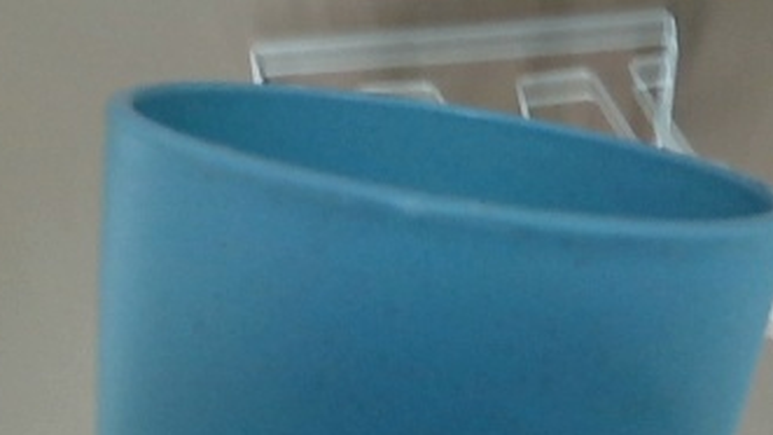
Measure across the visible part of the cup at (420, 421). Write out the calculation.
True size ≈ 6.6 cm
Edges: (99, 412), (734, 430)
Size in the image = sqrt((734 - 99)^2 + (430 - 412)^2) = 635 px
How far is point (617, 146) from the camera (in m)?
0.139
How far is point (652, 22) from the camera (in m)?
0.490
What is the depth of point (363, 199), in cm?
7.0
